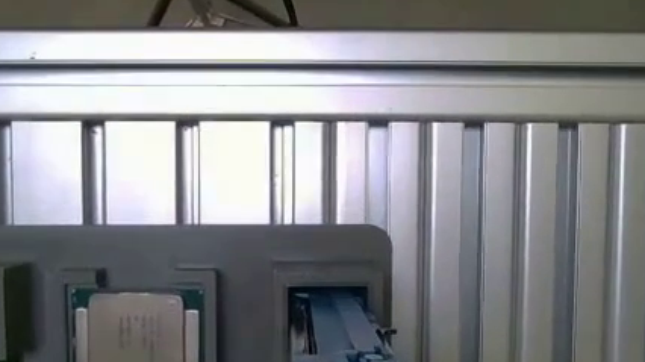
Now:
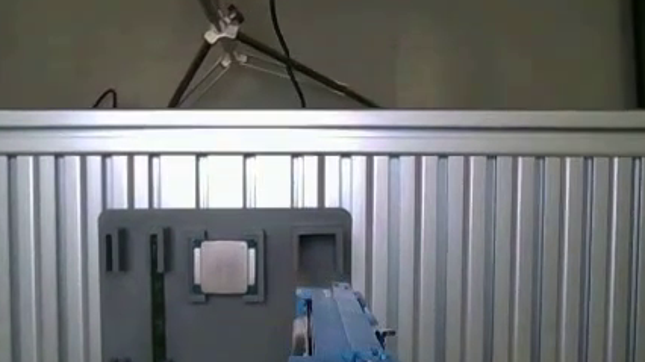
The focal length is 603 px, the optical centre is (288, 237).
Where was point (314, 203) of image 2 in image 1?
[315, 216]
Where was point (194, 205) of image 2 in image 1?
[81, 217]
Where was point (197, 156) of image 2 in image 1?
[85, 124]
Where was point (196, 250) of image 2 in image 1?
[79, 312]
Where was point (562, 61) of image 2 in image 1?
hidden
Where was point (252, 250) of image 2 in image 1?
[192, 313]
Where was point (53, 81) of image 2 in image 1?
out of view
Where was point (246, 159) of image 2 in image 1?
[181, 130]
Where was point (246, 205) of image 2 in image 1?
[182, 218]
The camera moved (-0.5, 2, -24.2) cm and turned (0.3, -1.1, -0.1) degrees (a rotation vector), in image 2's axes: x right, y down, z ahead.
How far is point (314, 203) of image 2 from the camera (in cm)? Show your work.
Match in image 1: (315, 216)
Lens distortion: small
Without the rotation = (315, 216) rotated by (-0.3, 1.1, 0.1) degrees = (327, 219)
Disparity in y = 219 − 203 = 16 px
Pixels from centre = 219 − 237 = -18 px
Depth = (focal length × move down − pixels from centre × move ahead) ÷ disparity = (603 × 2 − (-18) × (-24.2)) ÷ 16 = (1206 − 435.6) ÷ 16 = 770.4 ÷ 16 = 48.1 cm
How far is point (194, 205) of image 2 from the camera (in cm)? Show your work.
Match in image 1: (81, 217)
Lens distortion: small
Without the rotation = (81, 217) rotated by (-0.3, 1.1, 0.1) degrees = (94, 220)
Disparity in x = 94 − 194 = -100 px
Pixels from centre = 94 − 288 = -194 px
Depth = (focal length × move right − pixels from centre × move ahead) ÷ disparity = (603 × (-0.5) − (-194) × (-24.2)) ÷ (-100) = (-301.5 − 4694.8) ÷ (-100) = -4996.3 ÷ (-100) = 50.0 cm
